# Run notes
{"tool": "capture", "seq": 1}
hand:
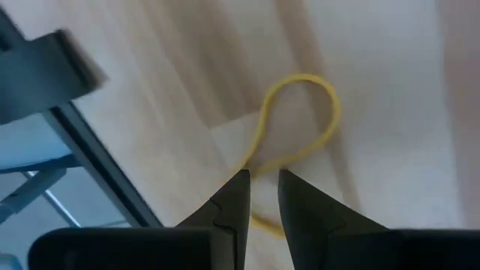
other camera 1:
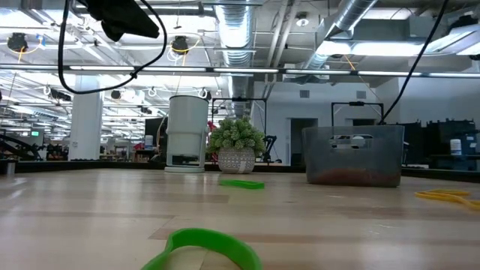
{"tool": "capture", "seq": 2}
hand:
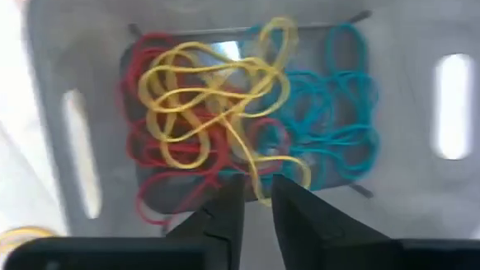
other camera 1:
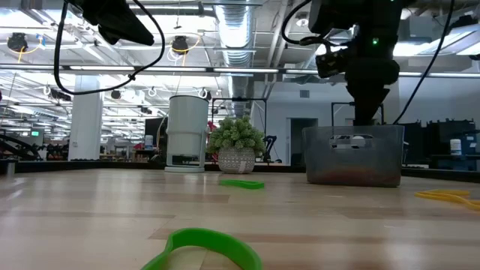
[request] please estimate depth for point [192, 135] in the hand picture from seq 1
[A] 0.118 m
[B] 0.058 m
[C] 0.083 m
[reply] A
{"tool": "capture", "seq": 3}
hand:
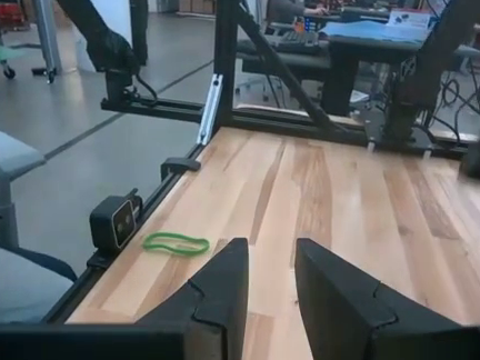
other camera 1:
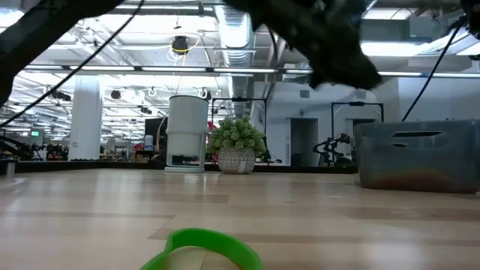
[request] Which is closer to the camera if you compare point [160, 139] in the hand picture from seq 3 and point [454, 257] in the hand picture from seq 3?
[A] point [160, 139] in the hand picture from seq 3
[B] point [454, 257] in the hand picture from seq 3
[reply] B
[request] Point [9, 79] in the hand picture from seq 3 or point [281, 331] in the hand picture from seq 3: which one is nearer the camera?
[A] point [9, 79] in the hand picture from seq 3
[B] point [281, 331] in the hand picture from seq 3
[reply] B
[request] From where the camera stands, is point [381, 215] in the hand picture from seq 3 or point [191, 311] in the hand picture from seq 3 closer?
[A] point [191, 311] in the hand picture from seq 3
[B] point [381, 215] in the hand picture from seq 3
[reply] A
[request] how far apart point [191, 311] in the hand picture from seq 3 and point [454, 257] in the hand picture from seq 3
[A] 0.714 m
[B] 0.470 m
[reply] B
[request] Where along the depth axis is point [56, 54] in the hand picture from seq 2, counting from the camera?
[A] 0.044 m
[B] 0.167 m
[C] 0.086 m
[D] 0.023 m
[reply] B
